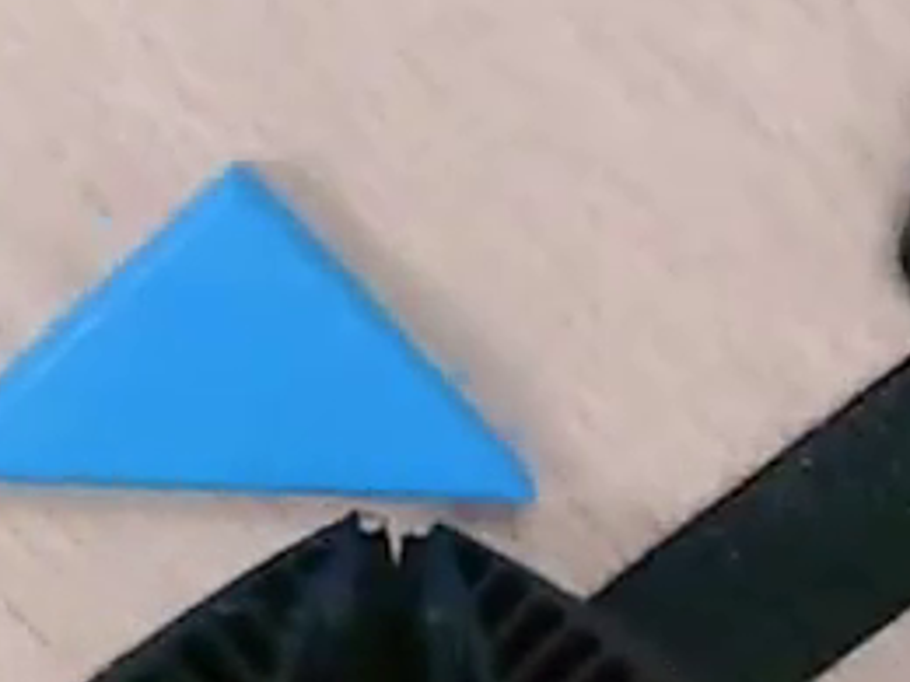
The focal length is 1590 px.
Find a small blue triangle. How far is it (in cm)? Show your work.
Location: (225, 365)
Opposite edges: (223, 487), (235, 166)
Apparent size = sqrt((235 - 223)^2 + (487 - 166)^2) = 321 px
Real size ≈ 2.5 cm
Depth = focal length * real size / apparent size = 1590 * 2.5 / 321 = 12.4 cm
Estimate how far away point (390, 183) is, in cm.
12.6
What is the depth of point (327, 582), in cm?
12.0
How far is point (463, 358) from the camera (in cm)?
13.0
